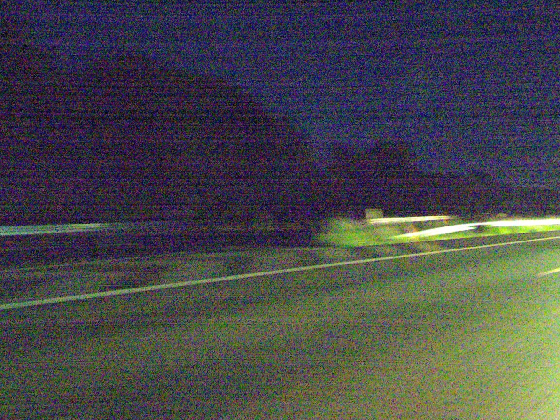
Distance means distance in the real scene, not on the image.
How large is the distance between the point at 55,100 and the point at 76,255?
1037cm

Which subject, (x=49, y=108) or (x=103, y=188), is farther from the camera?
(x=103, y=188)

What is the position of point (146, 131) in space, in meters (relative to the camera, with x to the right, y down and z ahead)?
(-7.07, -3.97, 23.90)

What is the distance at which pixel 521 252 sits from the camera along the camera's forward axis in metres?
16.6

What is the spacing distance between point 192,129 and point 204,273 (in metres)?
16.4

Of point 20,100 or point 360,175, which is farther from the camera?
point 360,175

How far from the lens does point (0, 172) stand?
20196 mm

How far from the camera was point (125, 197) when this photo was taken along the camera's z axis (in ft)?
76.9

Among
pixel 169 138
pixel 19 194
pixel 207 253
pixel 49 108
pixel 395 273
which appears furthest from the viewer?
pixel 169 138

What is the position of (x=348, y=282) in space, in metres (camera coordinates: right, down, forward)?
(1.33, 1.36, 9.48)

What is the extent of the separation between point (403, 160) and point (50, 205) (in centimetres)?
4929

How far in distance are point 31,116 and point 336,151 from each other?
4145cm

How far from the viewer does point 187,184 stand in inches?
1053

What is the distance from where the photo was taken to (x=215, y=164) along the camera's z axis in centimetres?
2752

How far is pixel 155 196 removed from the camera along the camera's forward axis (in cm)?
2497

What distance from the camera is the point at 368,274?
10563 mm

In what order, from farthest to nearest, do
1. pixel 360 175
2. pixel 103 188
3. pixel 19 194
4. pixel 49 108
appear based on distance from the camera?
pixel 360 175 > pixel 103 188 > pixel 49 108 > pixel 19 194

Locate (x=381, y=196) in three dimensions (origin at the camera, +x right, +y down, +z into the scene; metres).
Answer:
(11.81, -1.58, 57.17)

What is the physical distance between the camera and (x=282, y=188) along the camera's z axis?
123 ft

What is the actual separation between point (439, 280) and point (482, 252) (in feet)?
25.1

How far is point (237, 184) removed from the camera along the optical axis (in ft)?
103

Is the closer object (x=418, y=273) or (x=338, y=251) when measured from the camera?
(x=418, y=273)

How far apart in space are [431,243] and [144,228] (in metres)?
14.0
